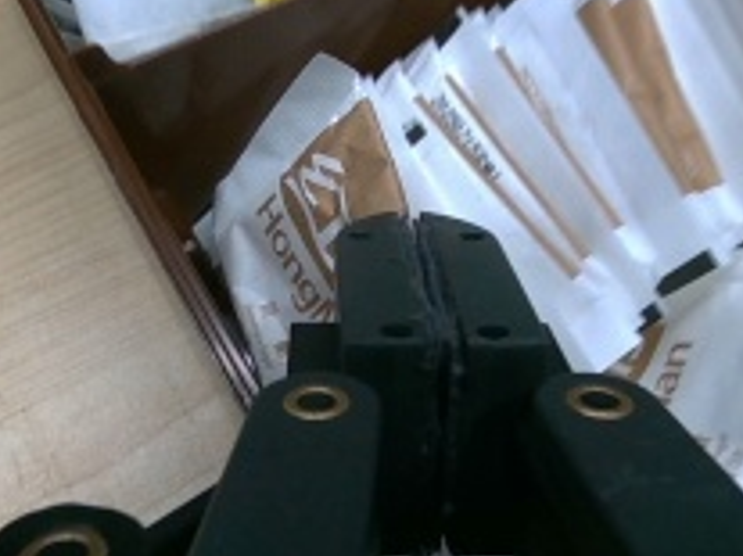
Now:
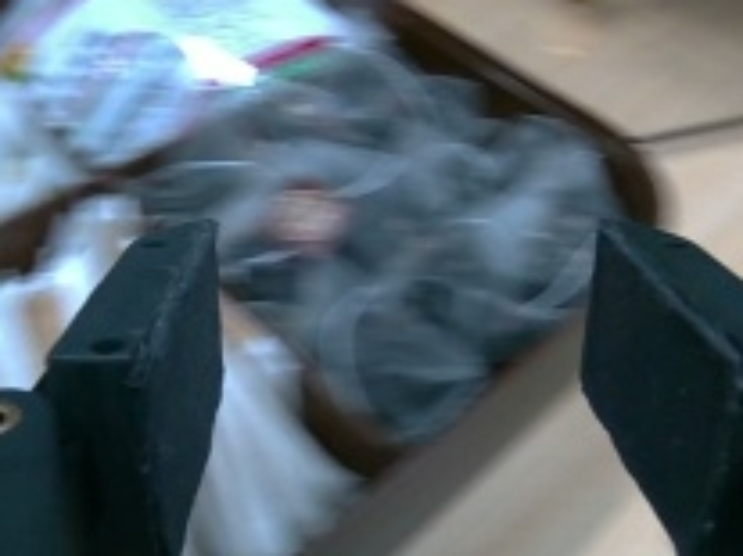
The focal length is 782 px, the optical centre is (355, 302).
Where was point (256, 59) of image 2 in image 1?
out of view
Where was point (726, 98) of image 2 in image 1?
out of view
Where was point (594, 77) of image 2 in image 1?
out of view
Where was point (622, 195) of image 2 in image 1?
out of view
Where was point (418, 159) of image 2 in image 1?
out of view
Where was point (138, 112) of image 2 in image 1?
out of view
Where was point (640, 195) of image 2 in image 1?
out of view
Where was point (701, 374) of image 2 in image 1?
on the gripper
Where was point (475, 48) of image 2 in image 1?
out of view
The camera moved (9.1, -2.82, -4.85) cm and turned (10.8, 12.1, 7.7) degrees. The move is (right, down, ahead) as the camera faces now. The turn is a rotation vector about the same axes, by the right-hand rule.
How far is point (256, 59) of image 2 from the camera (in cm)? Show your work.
Same point in image 1: out of view, so can't triangulate
Depth by eye ~ 27.4 cm
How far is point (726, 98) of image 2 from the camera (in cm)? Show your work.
Same point in image 1: out of view, so can't triangulate
Depth by eye ~ 37.3 cm
